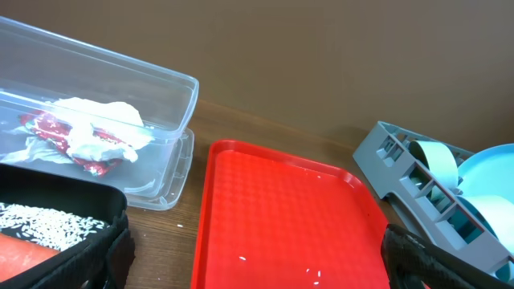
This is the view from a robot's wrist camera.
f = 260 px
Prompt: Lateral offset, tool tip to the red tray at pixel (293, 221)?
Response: right by 2.0 in

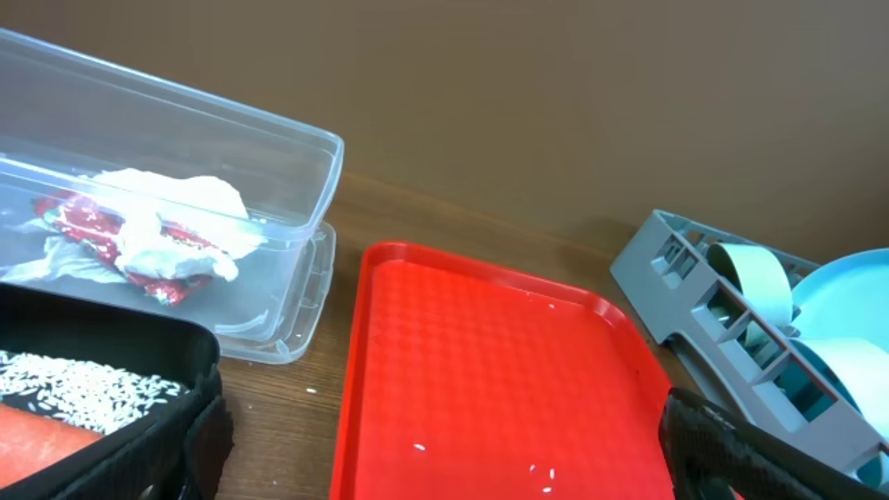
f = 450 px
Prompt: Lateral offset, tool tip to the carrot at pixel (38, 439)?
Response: left by 6.8 in

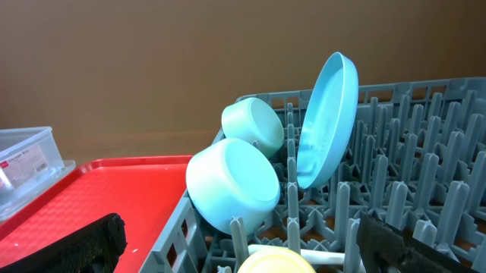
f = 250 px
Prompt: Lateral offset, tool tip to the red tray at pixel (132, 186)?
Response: left by 8.1 in

